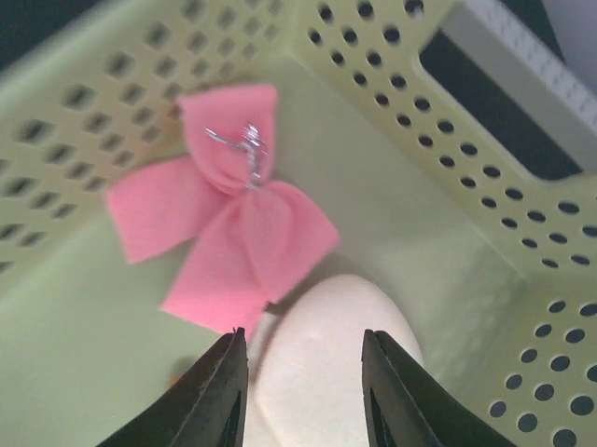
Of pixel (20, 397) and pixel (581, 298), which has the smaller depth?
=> pixel (20, 397)
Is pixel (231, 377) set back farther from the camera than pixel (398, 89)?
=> No
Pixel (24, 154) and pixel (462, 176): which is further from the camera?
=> pixel (462, 176)
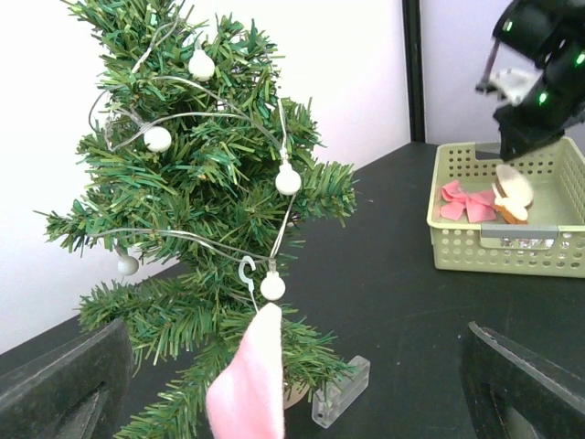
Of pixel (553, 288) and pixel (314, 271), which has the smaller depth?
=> pixel (553, 288)
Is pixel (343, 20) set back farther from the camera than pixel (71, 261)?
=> Yes
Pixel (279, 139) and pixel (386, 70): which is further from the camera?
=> pixel (386, 70)
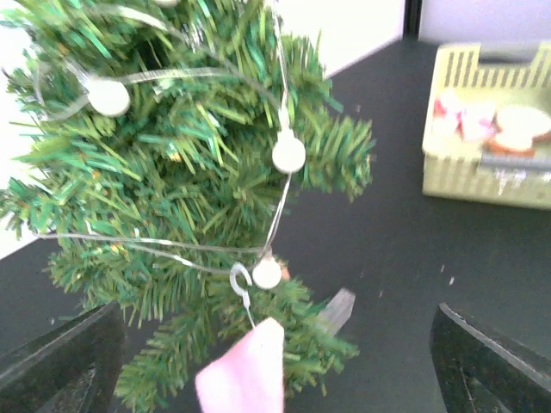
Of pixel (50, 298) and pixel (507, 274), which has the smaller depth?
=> pixel (507, 274)
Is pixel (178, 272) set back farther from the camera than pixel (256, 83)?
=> Yes
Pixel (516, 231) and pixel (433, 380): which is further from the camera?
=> pixel (516, 231)
